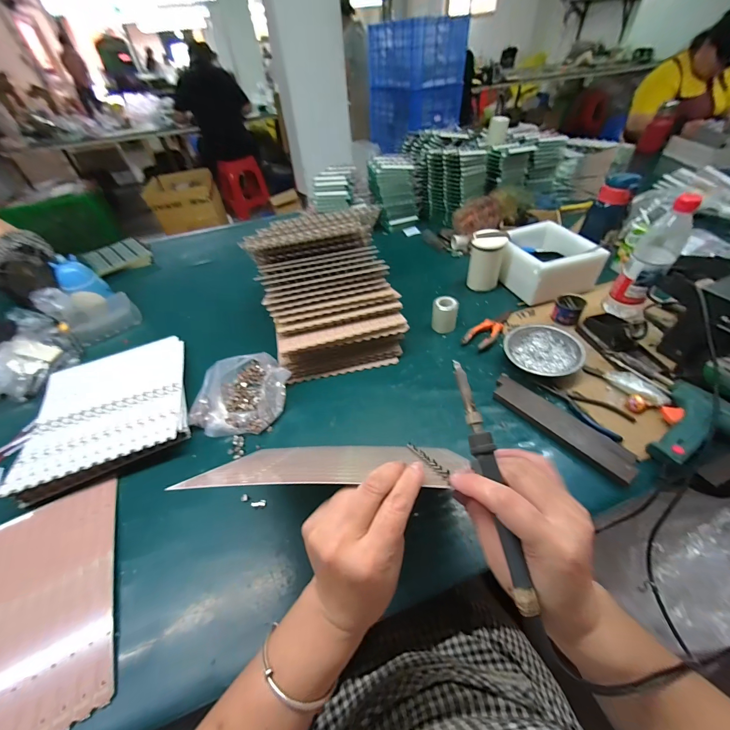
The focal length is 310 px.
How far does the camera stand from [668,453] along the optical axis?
429 millimetres

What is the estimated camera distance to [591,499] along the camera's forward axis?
44.4 cm

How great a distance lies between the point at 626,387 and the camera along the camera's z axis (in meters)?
0.516

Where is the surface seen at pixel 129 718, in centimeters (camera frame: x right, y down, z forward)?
(-23.2, 34.9, 30.9)

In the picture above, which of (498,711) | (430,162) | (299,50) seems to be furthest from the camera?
(299,50)

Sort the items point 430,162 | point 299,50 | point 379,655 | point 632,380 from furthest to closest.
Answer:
point 299,50, point 430,162, point 632,380, point 379,655

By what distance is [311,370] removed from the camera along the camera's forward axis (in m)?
0.602

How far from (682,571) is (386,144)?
2577 mm

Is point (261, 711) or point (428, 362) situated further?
point (428, 362)

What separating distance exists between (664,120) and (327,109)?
1700 millimetres

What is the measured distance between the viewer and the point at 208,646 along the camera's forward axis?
33.8cm

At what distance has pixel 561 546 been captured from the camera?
199 mm

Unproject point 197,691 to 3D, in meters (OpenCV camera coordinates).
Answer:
(-0.170, 0.331, 0.318)

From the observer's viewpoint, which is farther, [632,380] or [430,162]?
[430,162]

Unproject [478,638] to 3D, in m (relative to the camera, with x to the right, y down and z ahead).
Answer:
(0.145, 0.351, 0.402)

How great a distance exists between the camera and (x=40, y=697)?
0.311 m

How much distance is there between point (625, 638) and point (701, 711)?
95 millimetres

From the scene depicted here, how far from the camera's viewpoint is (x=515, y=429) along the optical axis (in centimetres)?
50.6

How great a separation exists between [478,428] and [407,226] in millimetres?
913

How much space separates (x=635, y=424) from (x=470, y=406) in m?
0.402

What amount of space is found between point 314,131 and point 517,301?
6.588 feet

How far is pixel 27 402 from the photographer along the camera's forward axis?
0.639 metres
